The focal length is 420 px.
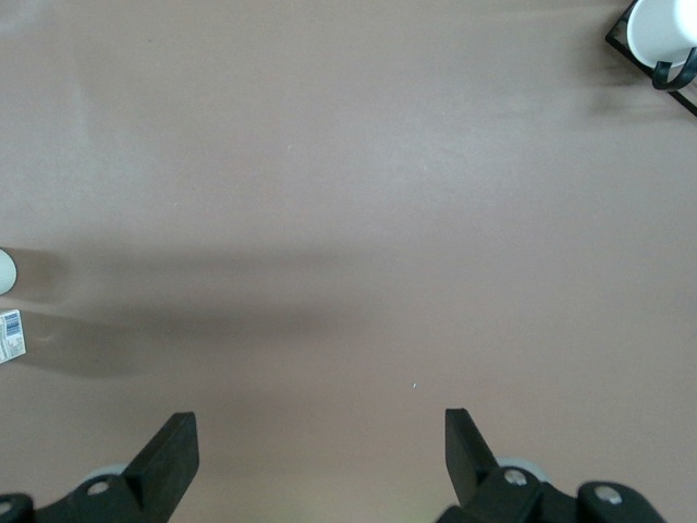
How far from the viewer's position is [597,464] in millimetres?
648

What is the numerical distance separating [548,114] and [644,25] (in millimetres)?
133

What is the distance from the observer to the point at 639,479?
0.648 meters

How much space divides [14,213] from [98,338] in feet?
0.736

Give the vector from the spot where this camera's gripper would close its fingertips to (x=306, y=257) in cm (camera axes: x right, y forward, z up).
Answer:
(-5.5, 45.4, 6.8)

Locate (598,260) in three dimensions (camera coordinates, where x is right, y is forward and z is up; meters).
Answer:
(0.354, 0.599, 0.003)

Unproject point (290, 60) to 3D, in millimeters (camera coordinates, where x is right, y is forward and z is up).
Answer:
(-84, 575, 278)

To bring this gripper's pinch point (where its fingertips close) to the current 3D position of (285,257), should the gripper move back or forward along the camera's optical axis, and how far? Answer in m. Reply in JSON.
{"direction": "forward", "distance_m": 0.456}

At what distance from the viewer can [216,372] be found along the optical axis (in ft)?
2.144

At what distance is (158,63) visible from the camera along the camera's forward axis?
0.584 m

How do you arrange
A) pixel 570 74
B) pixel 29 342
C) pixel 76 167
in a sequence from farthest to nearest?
pixel 29 342 > pixel 76 167 > pixel 570 74

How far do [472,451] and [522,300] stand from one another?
21.22 inches

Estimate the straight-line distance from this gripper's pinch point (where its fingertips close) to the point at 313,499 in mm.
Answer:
613

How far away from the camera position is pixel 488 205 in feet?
1.948

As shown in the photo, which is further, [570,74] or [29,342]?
[29,342]

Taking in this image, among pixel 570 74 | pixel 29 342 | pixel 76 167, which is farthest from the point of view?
pixel 29 342

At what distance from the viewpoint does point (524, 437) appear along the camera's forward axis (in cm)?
64.6

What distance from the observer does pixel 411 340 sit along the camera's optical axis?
630mm

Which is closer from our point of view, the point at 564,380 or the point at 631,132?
the point at 631,132

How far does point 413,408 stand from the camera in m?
0.647

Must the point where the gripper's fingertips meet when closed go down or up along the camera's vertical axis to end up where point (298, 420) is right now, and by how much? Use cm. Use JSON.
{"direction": "down", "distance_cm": 18.6}

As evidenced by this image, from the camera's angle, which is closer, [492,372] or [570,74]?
[570,74]

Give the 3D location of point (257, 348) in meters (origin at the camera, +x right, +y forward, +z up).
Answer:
(-0.143, 0.644, -0.130)

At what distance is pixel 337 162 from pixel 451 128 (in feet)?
0.541

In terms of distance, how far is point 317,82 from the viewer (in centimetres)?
57.8

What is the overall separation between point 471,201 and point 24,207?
0.660 m

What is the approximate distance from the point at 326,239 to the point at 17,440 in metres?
0.613
